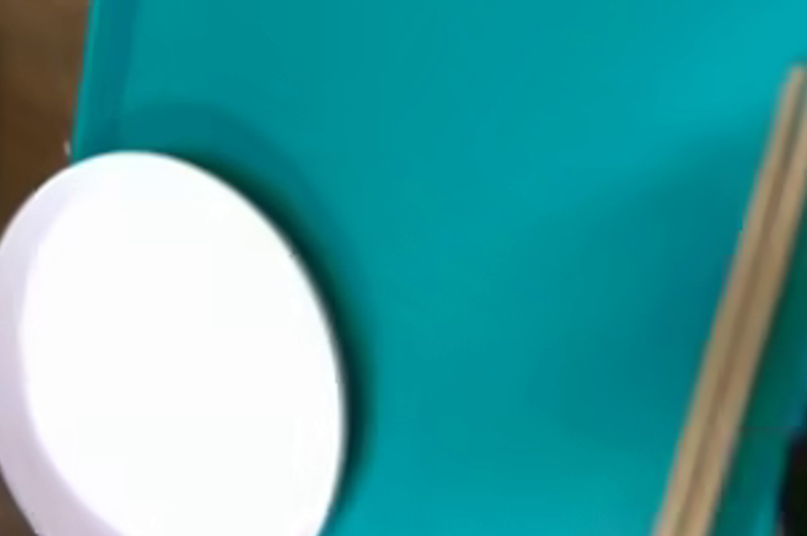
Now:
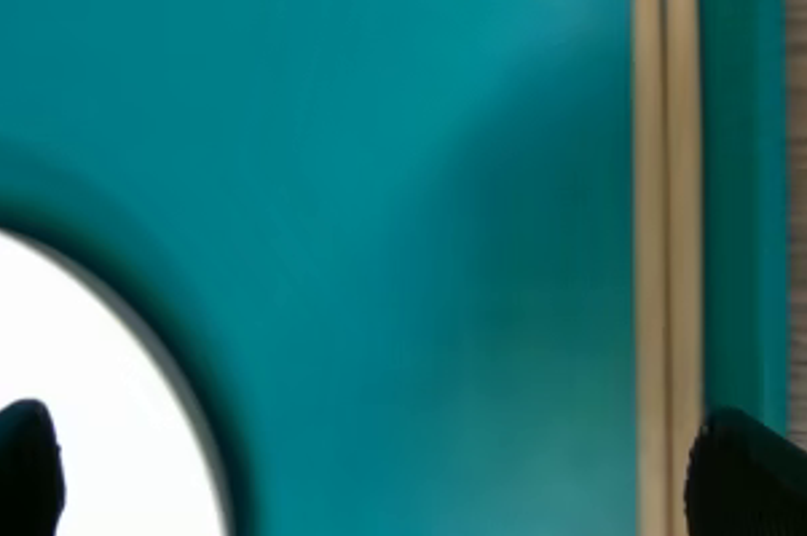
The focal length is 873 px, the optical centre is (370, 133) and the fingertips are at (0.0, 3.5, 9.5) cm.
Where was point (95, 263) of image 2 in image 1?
[293, 231]
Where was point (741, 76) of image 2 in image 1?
out of view
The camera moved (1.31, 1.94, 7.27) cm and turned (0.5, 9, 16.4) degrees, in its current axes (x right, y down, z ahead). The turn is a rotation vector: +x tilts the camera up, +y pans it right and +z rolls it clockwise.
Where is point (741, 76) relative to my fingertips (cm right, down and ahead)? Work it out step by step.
In image 1: out of view, so can't triangulate
Estimated depth: about 17.7 cm
Right of the camera = (x - centre x) * depth / focal length = (741 - 370) * 17.7 / 873 = 7.5 cm
Down from the camera = (y - centre y) * depth / focal length = (76 - 133) * 17.7 / 873 = -1.2 cm
From the fingertips = (right, down, depth) - fingertips = (7.5, -1.2, 17.7) - (0.0, 3.5, 9.5) = (7.5, -4.7, 8.2) cm
Would closing now pinch that exact spot? no
